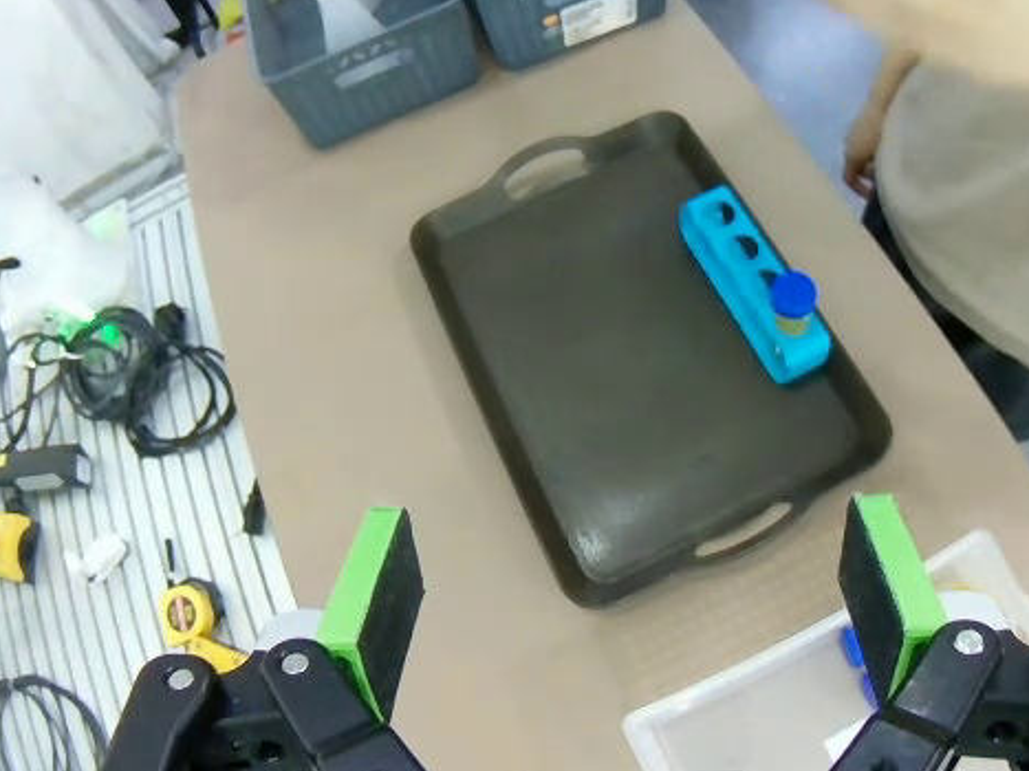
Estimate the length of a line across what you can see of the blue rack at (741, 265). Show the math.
True size ≈ 17.5 cm
Edges: (701, 196), (811, 371)
Apparent size = sqrt((811 - 701)^2 + (371 - 196)^2) = 207 px
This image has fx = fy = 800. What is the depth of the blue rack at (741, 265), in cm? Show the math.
Depth = focal length * true size / apparent size = 800 * 17.5 / 207 = 67.6 cm
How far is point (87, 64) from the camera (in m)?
1.643
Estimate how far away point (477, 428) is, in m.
0.665
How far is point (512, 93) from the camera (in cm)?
83.2
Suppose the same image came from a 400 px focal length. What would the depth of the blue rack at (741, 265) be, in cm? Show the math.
Depth = focal length * true size / apparent size = 400 * 17.5 / 207 = 33.8 cm
